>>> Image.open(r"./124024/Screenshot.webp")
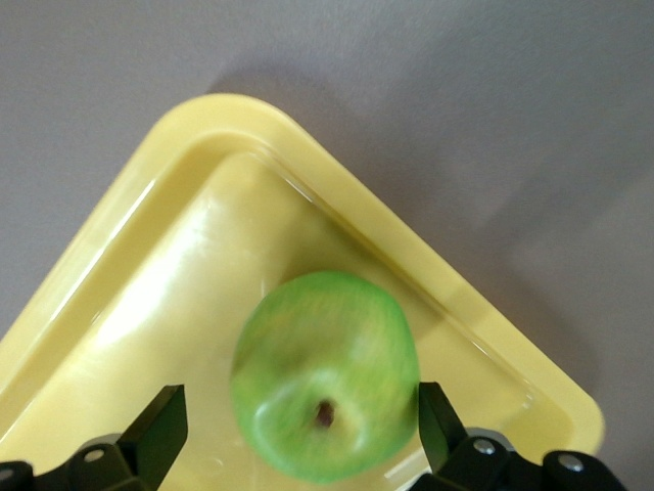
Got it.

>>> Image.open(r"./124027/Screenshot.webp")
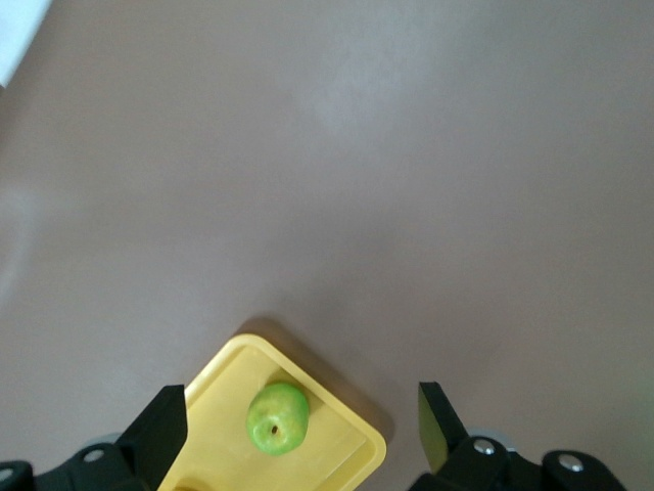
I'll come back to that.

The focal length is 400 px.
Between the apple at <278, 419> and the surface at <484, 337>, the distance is 28 cm.
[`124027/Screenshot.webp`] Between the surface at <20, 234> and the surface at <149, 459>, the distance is 52 cm.
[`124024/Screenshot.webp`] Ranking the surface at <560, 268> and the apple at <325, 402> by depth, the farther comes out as the surface at <560, 268>.
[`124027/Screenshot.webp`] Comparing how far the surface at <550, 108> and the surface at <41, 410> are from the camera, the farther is the surface at <41, 410>.
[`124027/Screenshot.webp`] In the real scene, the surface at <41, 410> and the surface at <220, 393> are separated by 26 cm, point to point.
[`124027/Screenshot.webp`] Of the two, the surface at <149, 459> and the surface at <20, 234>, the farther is the surface at <20, 234>.
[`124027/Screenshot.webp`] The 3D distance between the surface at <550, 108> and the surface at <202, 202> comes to 43 cm.
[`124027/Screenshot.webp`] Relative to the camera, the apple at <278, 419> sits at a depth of 47 cm.
